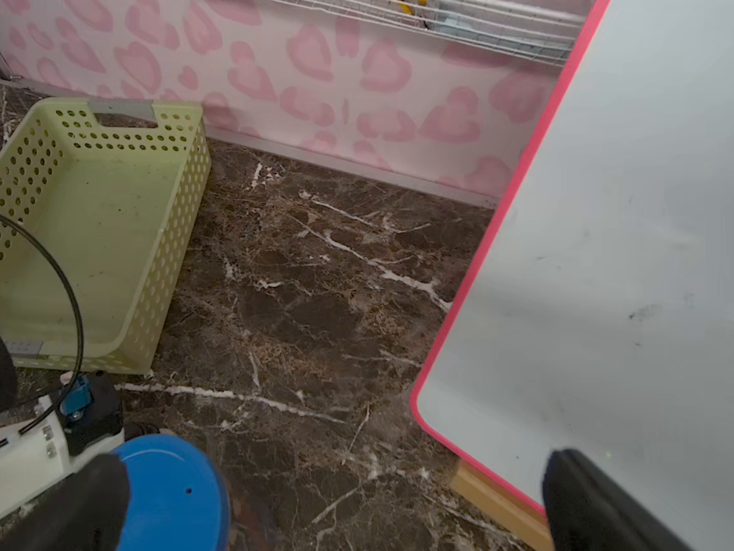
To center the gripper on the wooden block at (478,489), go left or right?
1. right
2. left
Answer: 1
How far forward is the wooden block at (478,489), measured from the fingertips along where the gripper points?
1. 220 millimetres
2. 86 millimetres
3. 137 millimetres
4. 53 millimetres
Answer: 3
